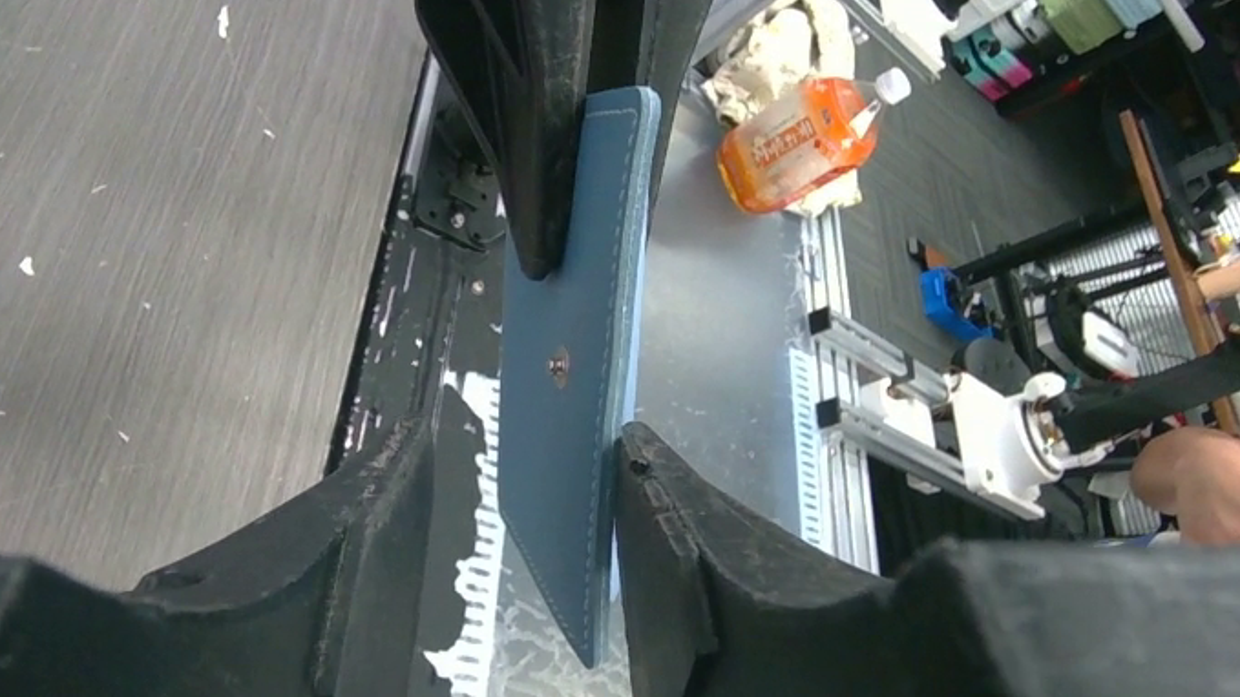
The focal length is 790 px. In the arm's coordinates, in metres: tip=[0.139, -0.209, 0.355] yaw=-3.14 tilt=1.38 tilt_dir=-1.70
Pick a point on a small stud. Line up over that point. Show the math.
Small stud: pixel (556, 365)
Spot straight below the gripper: (142, 617)
Gap right in the picture ≈ 0.006 m
Gap up in the picture ≈ 0.013 m
Picture right, in the arm's axes = (cos(yaw), sin(yaw)) = (cos(-3.14), sin(-3.14)) = (-1.000, -0.002)
Picture up, in the arm's axes = (-sin(yaw), cos(yaw)) = (0.002, -1.000)
Move = gap right × picture right + gap up × picture up = 0.006 × (-1.000, -0.002) + 0.013 × (0.002, -1.000) = (-0.006, -0.013) m
Goal = tip + move = (0.139, -0.209) + (-0.006, -0.013) = (0.133, -0.222) m
Length of the move = √((-0.006)² + (-0.013)²) = 0.014 m
Already lined up (within 0.02 m)? 0.014 < 0.02, so yes
